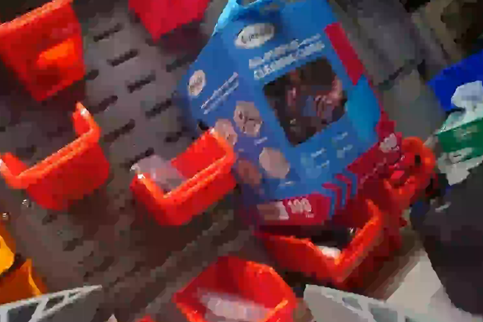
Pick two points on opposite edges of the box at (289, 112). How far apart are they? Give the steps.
True size ≈ 26.1 cm
Edges: (225, 10), (346, 203)
Size in pixels = sqrt((346 - 225)^2 + (203 - 10)^2) = 228 px
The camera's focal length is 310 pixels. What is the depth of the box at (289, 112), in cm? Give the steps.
Depth = focal length * true size / size in pixels = 310 * 26.1 / 228 = 35.5 cm
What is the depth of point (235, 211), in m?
0.515
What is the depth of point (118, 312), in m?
0.461
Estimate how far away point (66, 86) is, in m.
0.450
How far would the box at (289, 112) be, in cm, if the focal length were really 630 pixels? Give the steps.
Depth = focal length * true size / size in pixels = 630 * 26.1 / 228 = 72.1 cm
